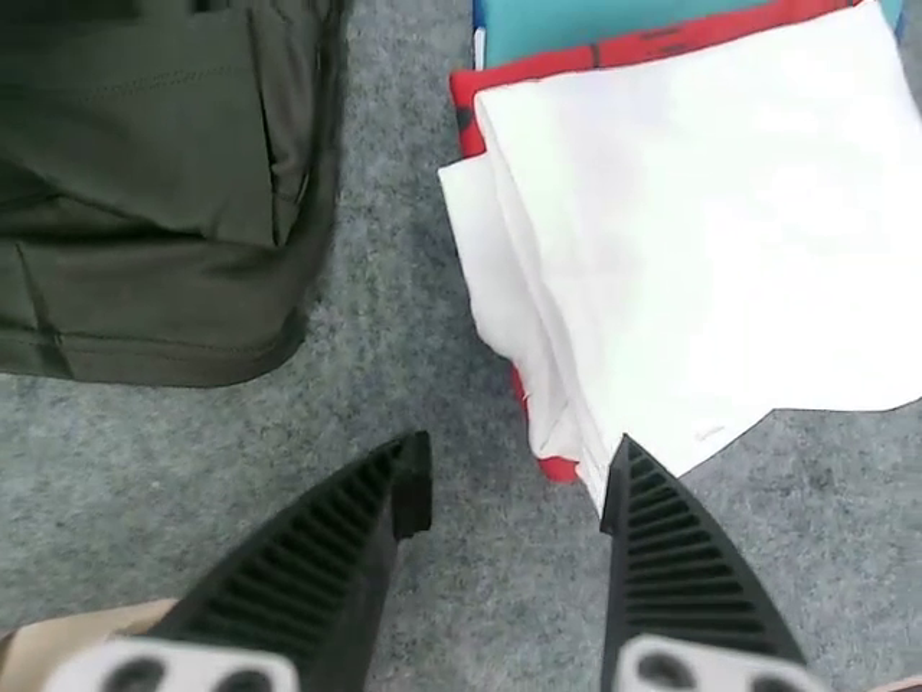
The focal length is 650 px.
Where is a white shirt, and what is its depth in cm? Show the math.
Pixel: (692, 216)
Edge pixels: (659, 59), (747, 429)
Size in pixels = sqrt((747 - 659)**2 + (429 - 59)**2) = 380 px
Real size ~ 13.3 cm
Distance = focal length * real size / size in pixels = 650 * 13.3 / 380 = 22.8 cm
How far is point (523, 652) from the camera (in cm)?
24.7
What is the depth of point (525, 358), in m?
0.204
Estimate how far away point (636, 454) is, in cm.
12.3
